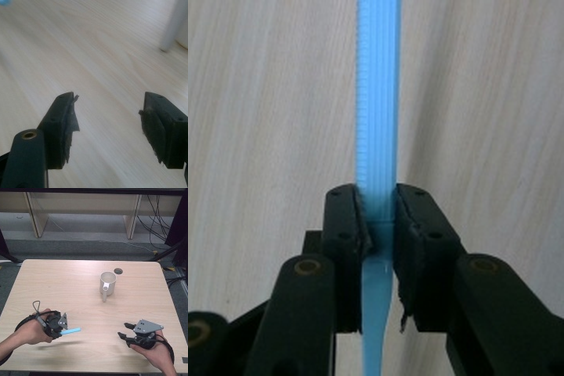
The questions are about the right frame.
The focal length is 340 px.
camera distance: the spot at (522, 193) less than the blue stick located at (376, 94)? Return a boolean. false
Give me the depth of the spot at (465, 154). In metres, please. approximately 0.163 m
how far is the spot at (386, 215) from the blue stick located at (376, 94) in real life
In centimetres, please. approximately 3.0 cm
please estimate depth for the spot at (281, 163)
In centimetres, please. approximately 16.8 cm
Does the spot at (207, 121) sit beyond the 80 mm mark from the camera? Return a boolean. true
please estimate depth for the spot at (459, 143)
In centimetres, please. approximately 16.3 cm
